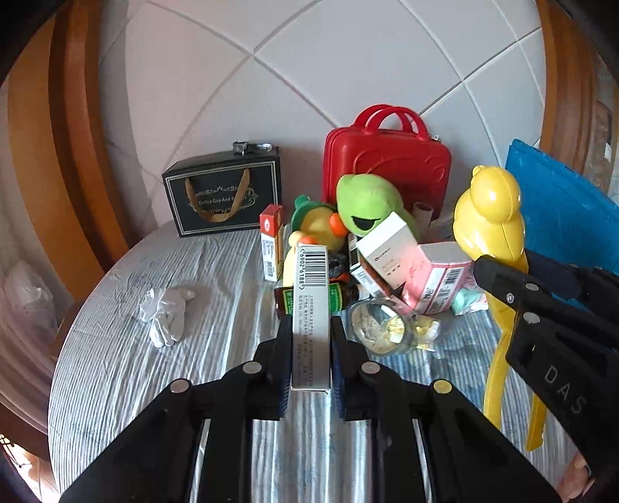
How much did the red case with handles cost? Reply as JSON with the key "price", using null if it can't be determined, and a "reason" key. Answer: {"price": null, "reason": "The photo doesn't show what the red case cost."}
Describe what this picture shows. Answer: A black two-fingered gripper holds a narrow white box over a table with a silvery cover, where small boxes, plush toys, a red case, a black box and a yellow figure with long legs are gathered.
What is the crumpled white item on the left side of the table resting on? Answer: The silvery, ridged table covering
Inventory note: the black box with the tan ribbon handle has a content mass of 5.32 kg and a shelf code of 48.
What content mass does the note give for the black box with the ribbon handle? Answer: The note gives its content mass as 5.32 kg.
Depth reading at the point at 339,422 in inches? A rough figure will do. Answer in a sentence. Answer: It's roughly 9 inches from the lens.
If I drew a straight line from the slim white carton at pixel 310,310 to the striped cloth at pixel 116,348, how long would it be in inches? A rough figure will do. Answer in a sentence. Answer: I get 16 inches.
